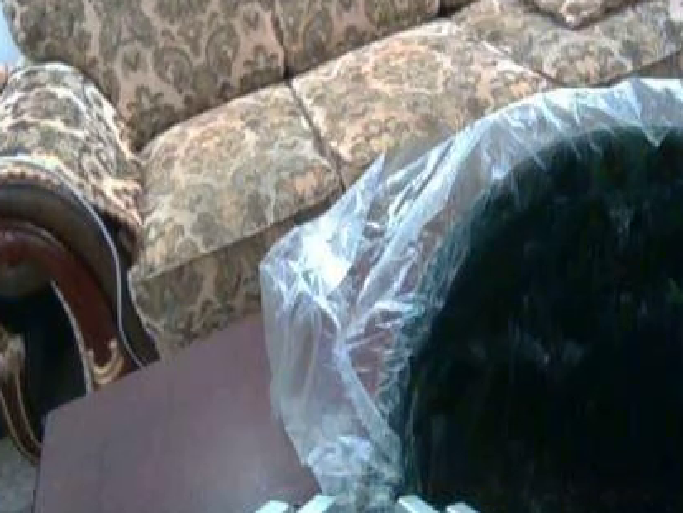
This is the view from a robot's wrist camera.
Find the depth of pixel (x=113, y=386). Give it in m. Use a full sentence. Pixel (x=113, y=386) is at a depth of 0.87 meters.
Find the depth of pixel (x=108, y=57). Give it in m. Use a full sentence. Pixel (x=108, y=57) is at a depth of 1.62 meters.
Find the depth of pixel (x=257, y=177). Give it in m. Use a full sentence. Pixel (x=257, y=177) is at a depth of 1.35 meters.
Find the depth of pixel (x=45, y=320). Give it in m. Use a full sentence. Pixel (x=45, y=320) is at a depth of 1.32 meters.
